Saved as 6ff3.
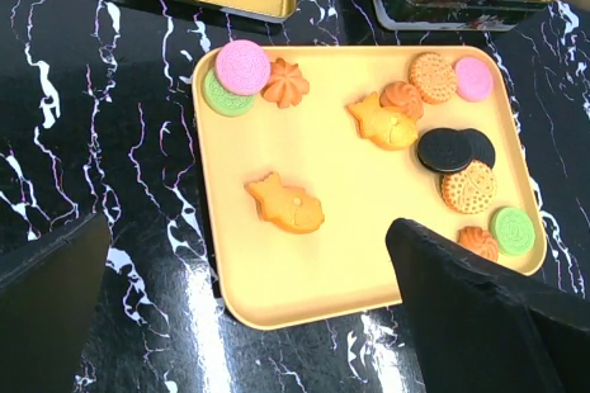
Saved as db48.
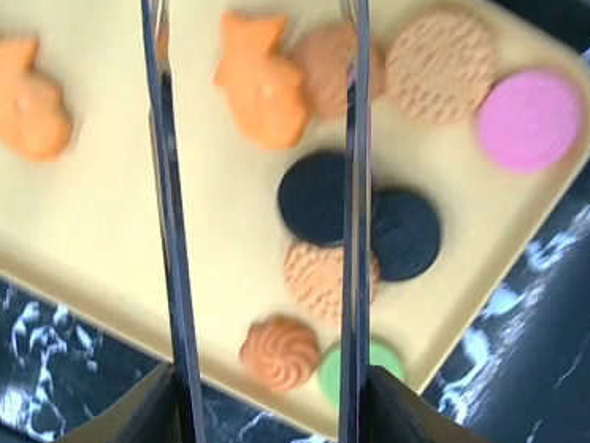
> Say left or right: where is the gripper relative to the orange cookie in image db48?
left
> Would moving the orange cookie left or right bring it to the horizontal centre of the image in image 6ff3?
left
